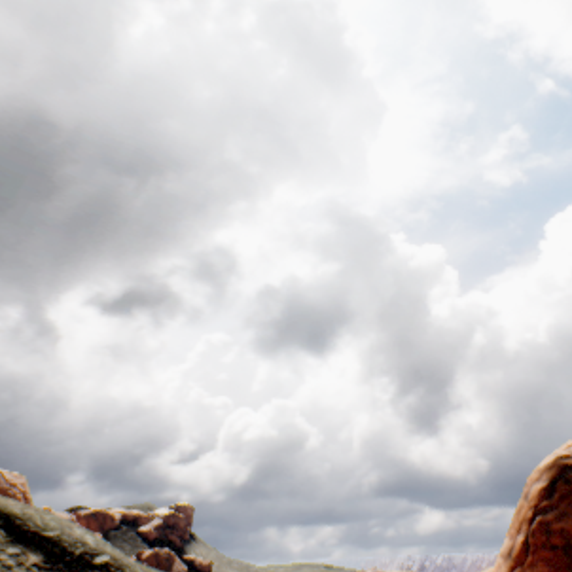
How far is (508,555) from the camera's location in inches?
534

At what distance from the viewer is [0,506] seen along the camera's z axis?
56.6 m

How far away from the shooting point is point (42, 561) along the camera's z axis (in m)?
51.1

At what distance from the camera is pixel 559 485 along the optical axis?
12777 mm
